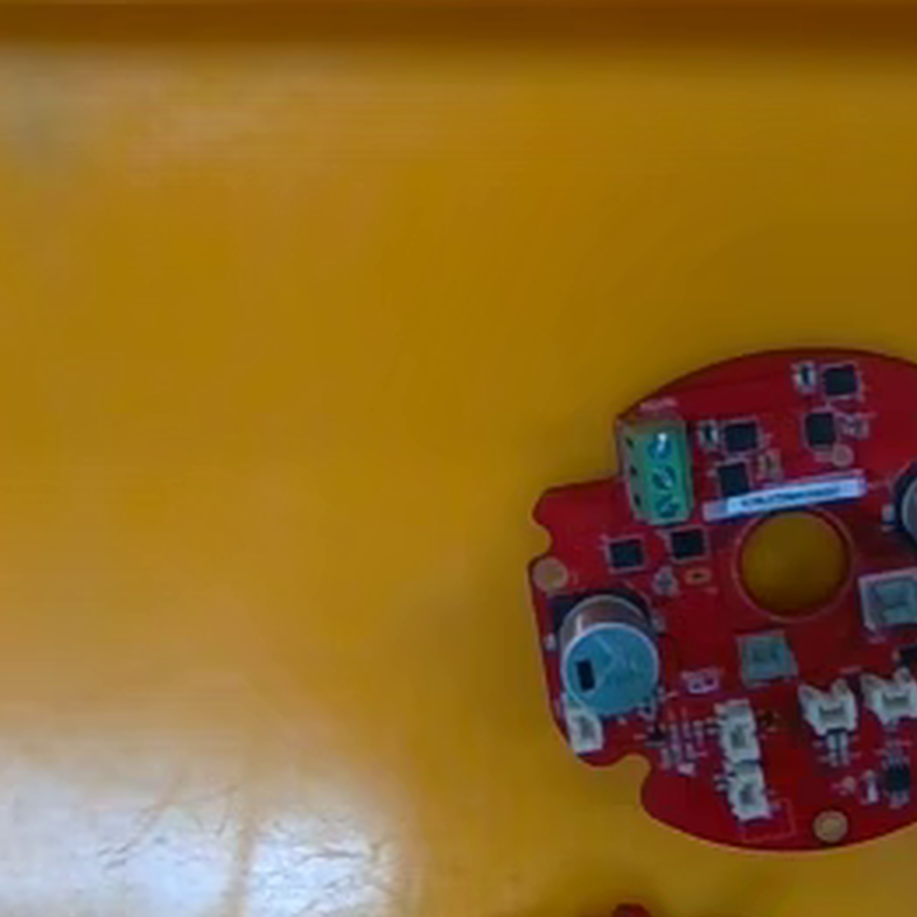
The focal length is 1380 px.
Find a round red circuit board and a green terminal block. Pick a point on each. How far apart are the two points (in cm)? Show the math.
Round red circuit board: pixel (642, 596), depth ≈ 24.0 cm
Green terminal block: pixel (656, 463), depth ≈ 22.7 cm
Offset in the image plane ≈ 2.4 cm
Depth offset = 24.0 − 22.7 = 1.3 cm
Straight-line distance = √(offset in the image plane² + depth offset²) = √(2.4² + 1.3²) = 2.7 cm
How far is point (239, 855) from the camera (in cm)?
26.8
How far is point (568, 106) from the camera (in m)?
0.22
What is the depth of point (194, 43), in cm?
21.7
